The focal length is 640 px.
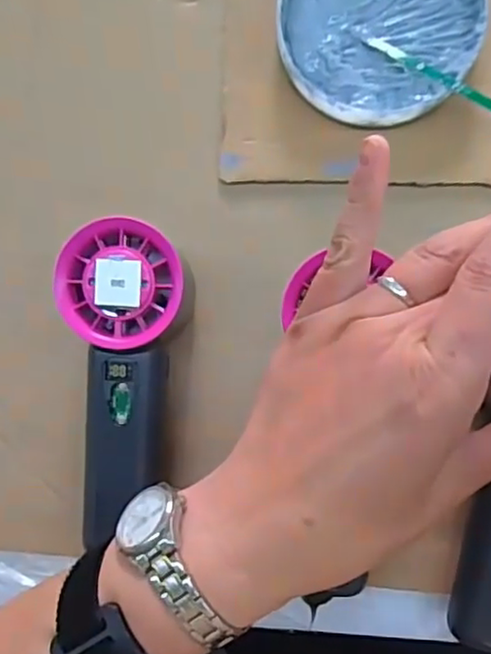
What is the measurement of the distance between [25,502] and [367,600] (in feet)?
0.602

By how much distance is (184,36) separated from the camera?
13.82 inches

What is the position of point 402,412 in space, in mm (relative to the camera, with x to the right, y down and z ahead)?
(50, 28, 203)

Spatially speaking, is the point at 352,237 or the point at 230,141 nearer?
the point at 352,237

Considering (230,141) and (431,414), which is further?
(230,141)

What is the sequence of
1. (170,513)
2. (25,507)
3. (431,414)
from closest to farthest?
(431,414) → (170,513) → (25,507)

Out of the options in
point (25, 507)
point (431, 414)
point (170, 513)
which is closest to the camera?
point (431, 414)

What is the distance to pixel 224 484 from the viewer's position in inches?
9.07

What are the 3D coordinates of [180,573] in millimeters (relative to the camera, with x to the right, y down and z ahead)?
(-22, 86, 216)

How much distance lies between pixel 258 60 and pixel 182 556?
0.841 ft

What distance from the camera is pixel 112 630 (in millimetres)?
219

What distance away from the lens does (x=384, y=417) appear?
205 millimetres

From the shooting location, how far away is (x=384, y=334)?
221 mm

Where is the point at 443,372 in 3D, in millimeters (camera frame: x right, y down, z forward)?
(63, 15, 203)

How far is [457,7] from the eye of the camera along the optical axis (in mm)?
340

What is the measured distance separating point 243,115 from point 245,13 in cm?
5.5

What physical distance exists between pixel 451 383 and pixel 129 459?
0.156 m

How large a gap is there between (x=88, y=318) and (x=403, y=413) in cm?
14.9

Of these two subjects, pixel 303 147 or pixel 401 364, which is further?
pixel 303 147

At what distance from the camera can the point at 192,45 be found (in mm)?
350

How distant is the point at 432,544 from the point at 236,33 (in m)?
0.283

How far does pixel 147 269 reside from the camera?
0.929 feet

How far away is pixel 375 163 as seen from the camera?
233 millimetres
